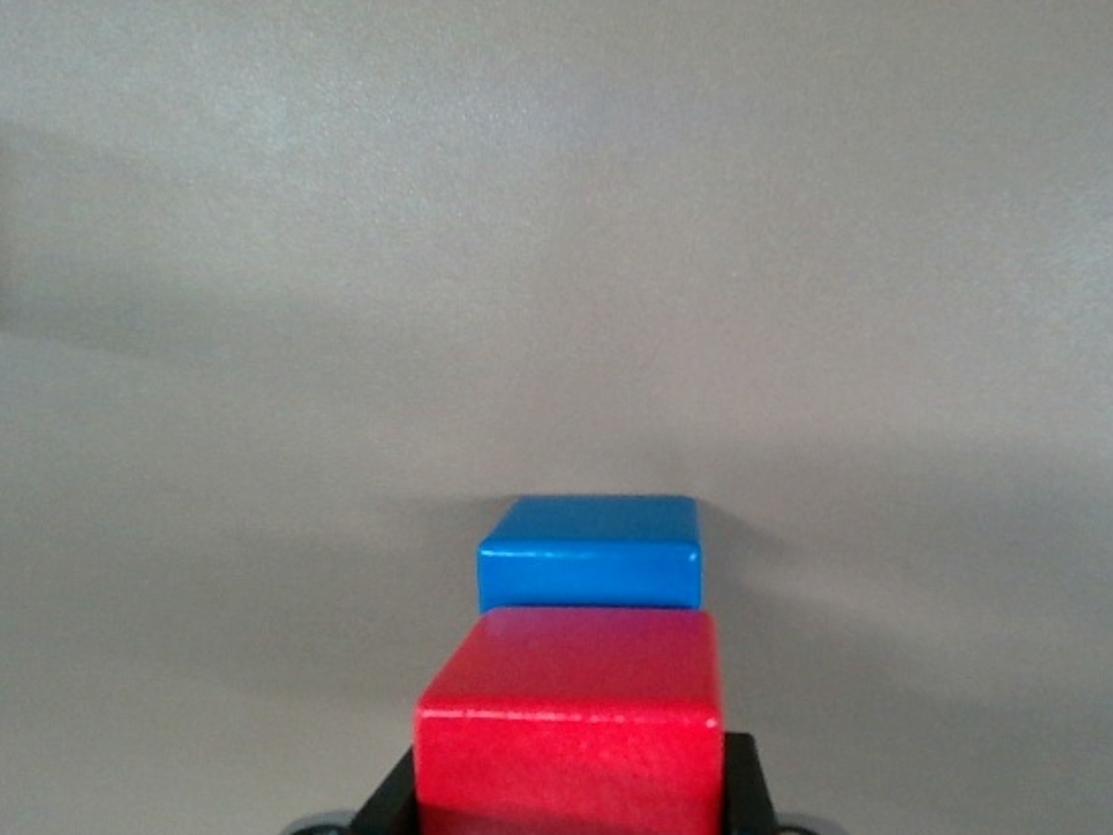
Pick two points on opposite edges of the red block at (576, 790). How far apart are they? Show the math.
Real size ~ 4.9 cm
Opposite edges: (419, 790), (719, 790)
Size in the image = 719 - 419 = 300 px
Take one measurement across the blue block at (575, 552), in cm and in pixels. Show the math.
Real size ~ 5.0 cm
Opposite edges: (478, 553), (699, 551)
Size in the image = sqrt((699 - 478)**2 + (553 - 551)**2) = 221 px
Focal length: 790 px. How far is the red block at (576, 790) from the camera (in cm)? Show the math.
Depth = focal length * real size / size in the image = 790 * 4.9 / 300 = 12.9 cm
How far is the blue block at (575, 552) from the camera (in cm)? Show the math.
Depth = focal length * real size / size in the image = 790 * 5.0 / 221 = 17.9 cm
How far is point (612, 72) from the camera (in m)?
0.196
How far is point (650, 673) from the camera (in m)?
0.139
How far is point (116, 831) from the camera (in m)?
0.248
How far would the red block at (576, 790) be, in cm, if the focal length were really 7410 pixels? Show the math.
Depth = focal length * real size / size in the image = 7410 * 4.9 / 300 = 121.0 cm
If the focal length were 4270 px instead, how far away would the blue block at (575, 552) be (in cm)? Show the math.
Depth = focal length * real size / size in the image = 4270 * 5.0 / 221 = 96.6 cm
